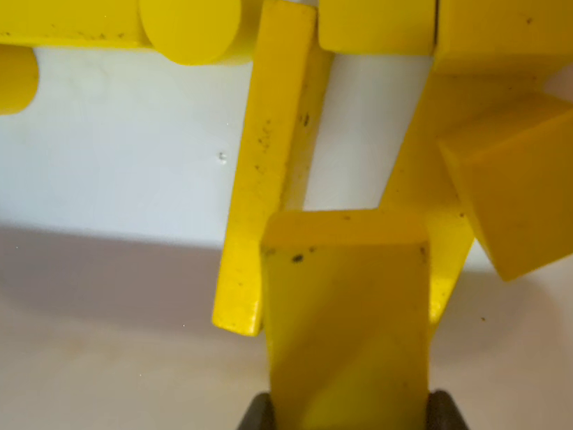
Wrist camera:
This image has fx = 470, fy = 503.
Between point [240, 250] and point [28, 414], which is at greater depth? Point [28, 414]
Which is nearer in depth, point [511, 200] or point [315, 91]? Point [511, 200]
Distance between point [315, 91] and point [453, 324] please 8.5 cm
How far does point [453, 324] lie from the point of view of this shot? 15.7 cm
Now find how far point [240, 250] is from point [28, 414]. 8.4 cm
